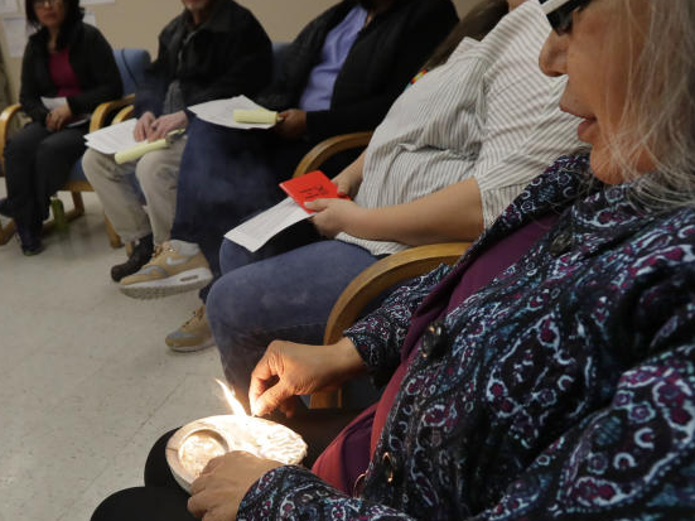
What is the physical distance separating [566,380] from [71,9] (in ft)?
11.2

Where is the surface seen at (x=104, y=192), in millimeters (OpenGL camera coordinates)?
(-1186, 333, -2687)

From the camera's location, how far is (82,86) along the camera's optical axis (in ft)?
10.4

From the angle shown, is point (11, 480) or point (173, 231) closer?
point (11, 480)

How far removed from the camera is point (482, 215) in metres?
1.24

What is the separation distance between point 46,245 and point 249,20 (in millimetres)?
1686

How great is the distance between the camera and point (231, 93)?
263 centimetres

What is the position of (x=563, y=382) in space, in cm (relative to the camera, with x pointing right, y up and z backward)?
(16, -10, -48)

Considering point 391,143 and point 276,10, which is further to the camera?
point 276,10

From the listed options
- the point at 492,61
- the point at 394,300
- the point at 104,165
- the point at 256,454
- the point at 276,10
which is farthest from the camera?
the point at 276,10

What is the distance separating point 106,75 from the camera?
10.4ft

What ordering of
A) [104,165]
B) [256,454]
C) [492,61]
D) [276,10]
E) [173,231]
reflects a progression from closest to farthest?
[256,454]
[492,61]
[173,231]
[104,165]
[276,10]

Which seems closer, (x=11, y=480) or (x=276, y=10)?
(x=11, y=480)

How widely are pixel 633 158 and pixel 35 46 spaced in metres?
3.42

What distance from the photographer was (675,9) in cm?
48

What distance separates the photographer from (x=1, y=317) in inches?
93.3

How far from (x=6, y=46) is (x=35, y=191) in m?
2.75

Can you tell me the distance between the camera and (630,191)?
567 mm

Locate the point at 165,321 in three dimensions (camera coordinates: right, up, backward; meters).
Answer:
(-0.78, -0.26, -2.37)

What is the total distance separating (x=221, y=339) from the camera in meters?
1.40

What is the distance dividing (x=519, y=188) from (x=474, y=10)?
2.59 ft

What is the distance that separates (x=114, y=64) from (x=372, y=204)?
238 cm

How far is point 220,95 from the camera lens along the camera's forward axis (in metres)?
2.61
